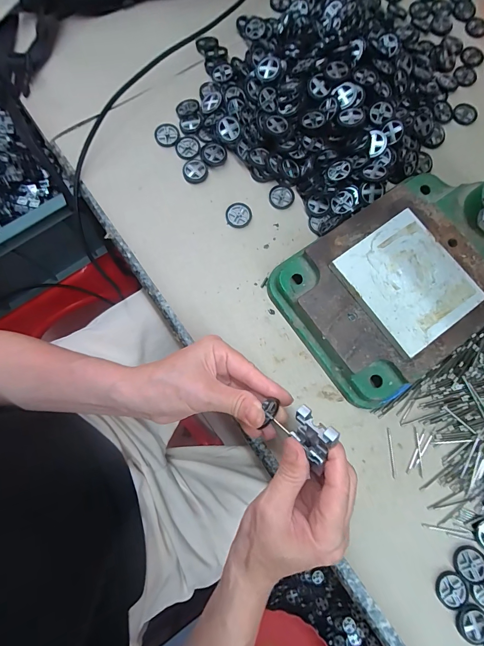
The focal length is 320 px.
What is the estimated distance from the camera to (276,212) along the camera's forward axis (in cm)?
35.3

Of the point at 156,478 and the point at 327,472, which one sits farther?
the point at 156,478

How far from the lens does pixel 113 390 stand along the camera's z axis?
253mm

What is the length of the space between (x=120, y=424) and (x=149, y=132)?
13.94 inches

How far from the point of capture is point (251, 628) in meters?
0.238

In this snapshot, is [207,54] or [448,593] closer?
[448,593]

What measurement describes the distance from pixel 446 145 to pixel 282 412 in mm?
368

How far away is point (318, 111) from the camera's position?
0.342 m

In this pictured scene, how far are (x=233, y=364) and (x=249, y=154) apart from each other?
0.236 m

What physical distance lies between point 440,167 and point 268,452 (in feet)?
1.227

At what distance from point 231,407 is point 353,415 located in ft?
0.446

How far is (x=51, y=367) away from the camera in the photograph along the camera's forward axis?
281mm

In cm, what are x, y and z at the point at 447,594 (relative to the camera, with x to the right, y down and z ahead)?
(17.8, 23.5, 27.7)

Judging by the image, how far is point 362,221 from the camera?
0.306 meters

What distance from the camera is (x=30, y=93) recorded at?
0.370 metres

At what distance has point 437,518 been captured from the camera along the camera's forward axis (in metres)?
0.293

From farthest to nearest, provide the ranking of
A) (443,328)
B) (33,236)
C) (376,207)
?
(33,236) > (376,207) > (443,328)

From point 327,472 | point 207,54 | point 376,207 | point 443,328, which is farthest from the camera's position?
point 207,54

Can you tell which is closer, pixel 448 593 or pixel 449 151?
pixel 448 593

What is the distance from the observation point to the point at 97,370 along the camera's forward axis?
0.875ft

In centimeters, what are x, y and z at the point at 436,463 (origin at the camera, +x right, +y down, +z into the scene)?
(18.4, 13.2, 30.2)

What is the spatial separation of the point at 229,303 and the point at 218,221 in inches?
3.62

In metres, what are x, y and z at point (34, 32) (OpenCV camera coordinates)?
(-0.251, -0.352, 0.388)
